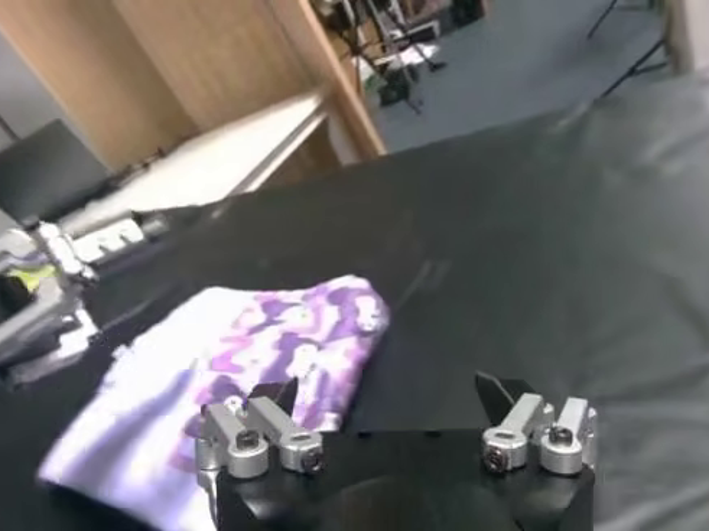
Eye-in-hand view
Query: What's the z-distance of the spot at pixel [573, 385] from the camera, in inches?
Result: Roughly 9.7 in.
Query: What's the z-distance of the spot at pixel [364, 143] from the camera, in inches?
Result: Roughly 50.0 in.
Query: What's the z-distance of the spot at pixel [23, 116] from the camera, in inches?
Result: Roughly 124.7 in.
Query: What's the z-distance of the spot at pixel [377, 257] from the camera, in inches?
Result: Roughly 17.4 in.
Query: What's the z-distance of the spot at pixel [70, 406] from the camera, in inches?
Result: Roughly 20.1 in.
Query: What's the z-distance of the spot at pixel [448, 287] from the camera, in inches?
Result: Roughly 14.2 in.
